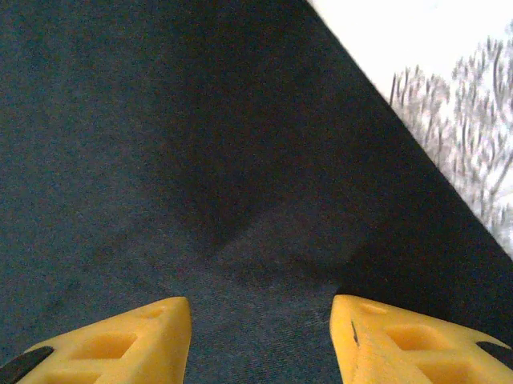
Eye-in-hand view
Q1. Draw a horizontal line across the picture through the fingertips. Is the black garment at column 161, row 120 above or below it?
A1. above

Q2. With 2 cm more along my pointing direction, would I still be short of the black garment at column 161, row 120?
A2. yes

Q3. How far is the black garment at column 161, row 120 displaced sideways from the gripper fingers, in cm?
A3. left 3.5 cm

